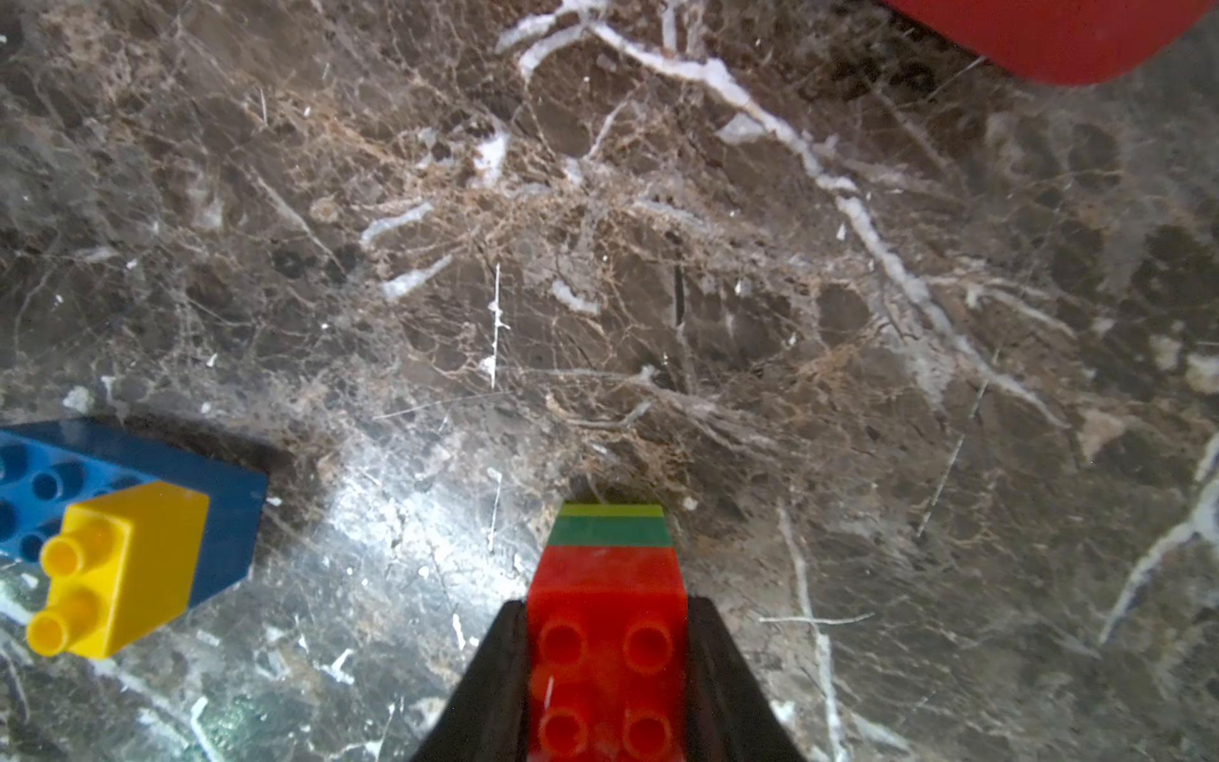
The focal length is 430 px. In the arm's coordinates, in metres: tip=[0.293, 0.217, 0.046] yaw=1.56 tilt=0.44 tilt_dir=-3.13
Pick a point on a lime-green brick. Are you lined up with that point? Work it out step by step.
Lime-green brick: pixel (611, 510)
Where the gripper would land: (610, 622)
Offset right in the picture: about 0.000 m
Offset up in the picture: about 0.014 m
Picture right, in the arm's axes = (cos(yaw), sin(yaw)) = (cos(1.56), sin(1.56)) = (0.011, 1.000)
Picture up, in the arm's axes = (-sin(yaw), cos(yaw)) = (-1.000, 0.011)
Move = offset right * picture right + offset up * picture up = 0.000 * (0.011, 1.000) + 0.014 * (-1.000, 0.011) = (-0.014, 0.000) m
Goal = tip + move = (0.293, 0.217) + (-0.014, 0.000) = (0.279, 0.217) m
Length of the move = sqrt((-0.014)^2 + 0.000^2) = 0.014 m
Lined up (within 0.02 m)? 0.014 < 0.02, so yes
